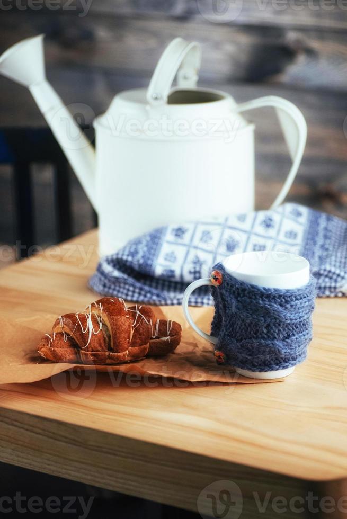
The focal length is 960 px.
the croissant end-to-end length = 134 mm
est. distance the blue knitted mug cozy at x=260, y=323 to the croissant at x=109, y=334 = 144 mm
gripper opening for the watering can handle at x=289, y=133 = 84 mm
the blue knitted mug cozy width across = 92 mm
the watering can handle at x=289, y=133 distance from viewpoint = 1183 mm
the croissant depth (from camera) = 900 mm
